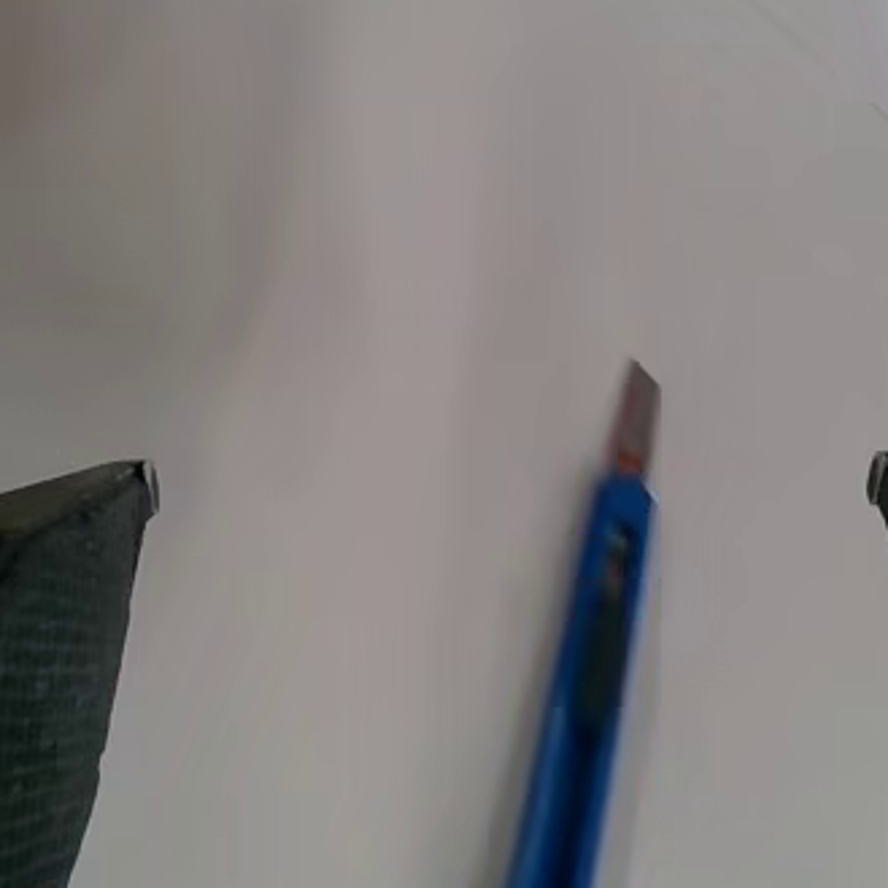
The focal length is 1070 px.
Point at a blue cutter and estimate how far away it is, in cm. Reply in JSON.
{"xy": [568, 732], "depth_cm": 18.9}
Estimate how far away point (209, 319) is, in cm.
22.3
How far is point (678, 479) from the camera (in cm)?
23.5
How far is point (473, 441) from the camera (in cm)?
22.7
